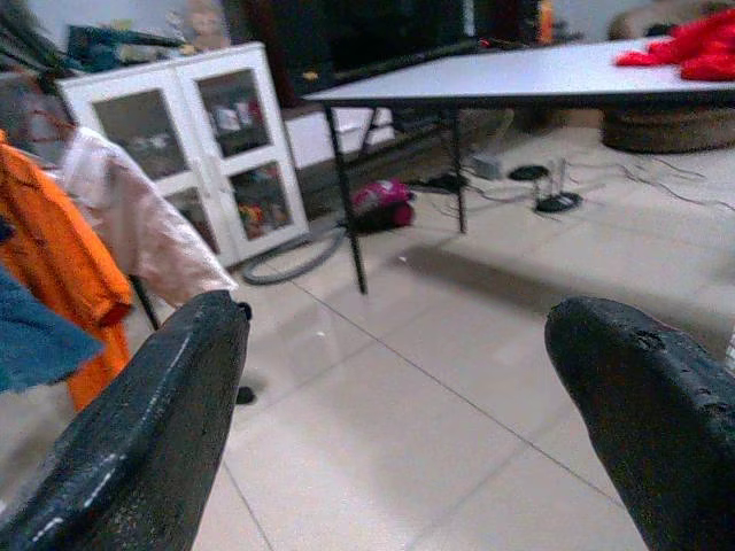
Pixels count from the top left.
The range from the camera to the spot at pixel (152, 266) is 102.6 cm.
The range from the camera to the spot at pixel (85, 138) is 91.5 cm.
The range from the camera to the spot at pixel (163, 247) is 98.4 cm.
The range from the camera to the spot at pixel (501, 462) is 96.4 cm.
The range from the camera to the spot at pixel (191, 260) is 97.4 cm.
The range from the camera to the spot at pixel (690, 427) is 6.4 cm.
